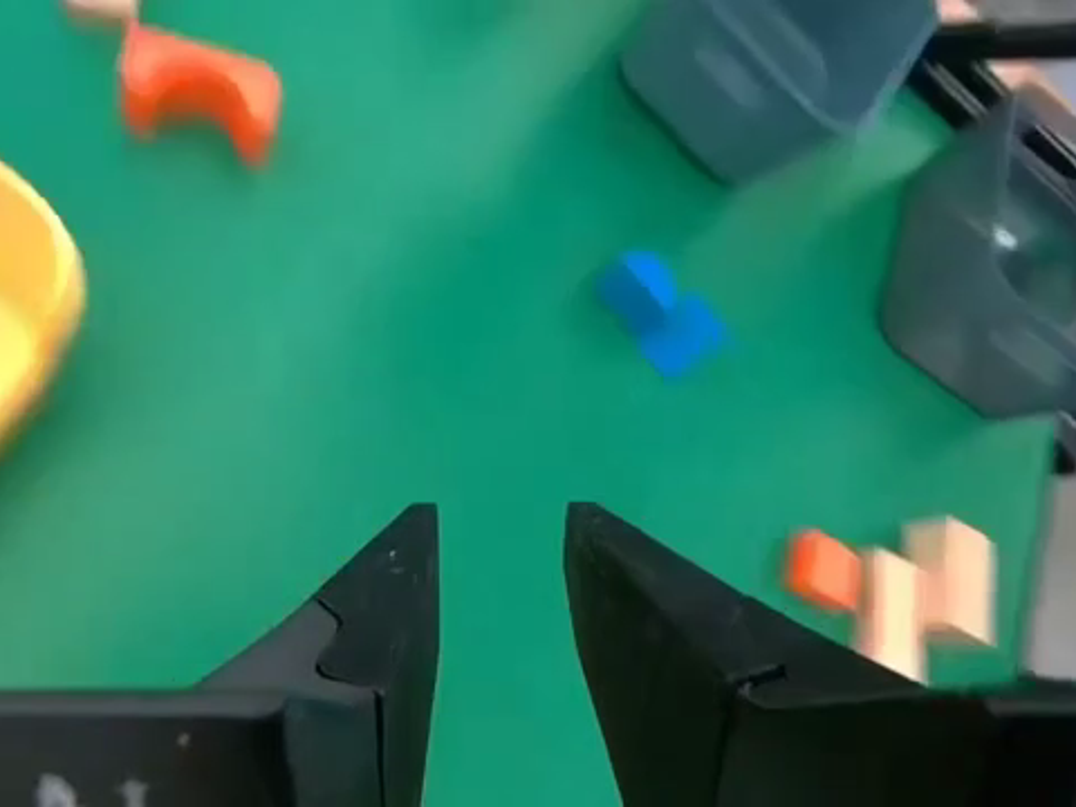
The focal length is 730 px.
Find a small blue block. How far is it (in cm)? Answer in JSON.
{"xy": [633, 288], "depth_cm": 37.0}
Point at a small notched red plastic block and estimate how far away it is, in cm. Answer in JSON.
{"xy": [189, 79], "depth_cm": 30.8}
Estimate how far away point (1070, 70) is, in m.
0.516
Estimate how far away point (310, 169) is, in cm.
34.4
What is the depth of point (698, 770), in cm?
6.3
